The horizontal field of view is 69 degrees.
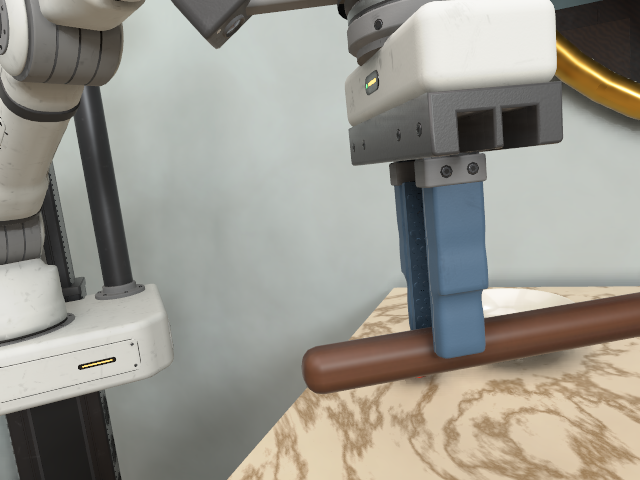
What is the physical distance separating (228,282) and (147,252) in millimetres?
276

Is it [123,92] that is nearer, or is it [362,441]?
[362,441]

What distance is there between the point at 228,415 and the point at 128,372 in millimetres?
718

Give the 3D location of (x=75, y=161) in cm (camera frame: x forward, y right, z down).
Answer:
(138.5, -72.4, -23.3)

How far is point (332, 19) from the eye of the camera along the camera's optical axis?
1.02 meters

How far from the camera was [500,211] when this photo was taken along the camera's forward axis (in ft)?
3.16

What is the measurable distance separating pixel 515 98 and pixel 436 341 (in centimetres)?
10.2

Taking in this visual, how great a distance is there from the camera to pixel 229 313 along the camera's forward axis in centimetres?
127.0

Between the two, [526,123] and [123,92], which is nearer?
[526,123]

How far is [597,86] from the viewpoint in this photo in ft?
2.68

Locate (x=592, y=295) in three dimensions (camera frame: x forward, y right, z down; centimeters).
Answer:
(84.4, 49.2, 10.0)

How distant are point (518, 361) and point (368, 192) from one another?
544 millimetres

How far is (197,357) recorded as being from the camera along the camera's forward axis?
1.34 meters

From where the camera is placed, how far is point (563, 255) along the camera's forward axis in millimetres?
934

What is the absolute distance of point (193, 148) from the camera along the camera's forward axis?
48.05 inches

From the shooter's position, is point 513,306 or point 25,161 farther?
point 513,306

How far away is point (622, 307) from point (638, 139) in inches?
31.32

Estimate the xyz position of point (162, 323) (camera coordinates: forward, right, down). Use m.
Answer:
(0.727, -0.245, 0.130)

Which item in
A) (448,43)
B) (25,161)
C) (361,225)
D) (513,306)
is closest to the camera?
(448,43)

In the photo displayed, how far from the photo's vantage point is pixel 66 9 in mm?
361

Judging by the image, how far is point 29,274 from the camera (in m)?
0.70

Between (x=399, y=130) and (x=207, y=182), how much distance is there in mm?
1102

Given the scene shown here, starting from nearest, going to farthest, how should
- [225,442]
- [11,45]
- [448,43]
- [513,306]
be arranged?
1. [448,43]
2. [11,45]
3. [513,306]
4. [225,442]
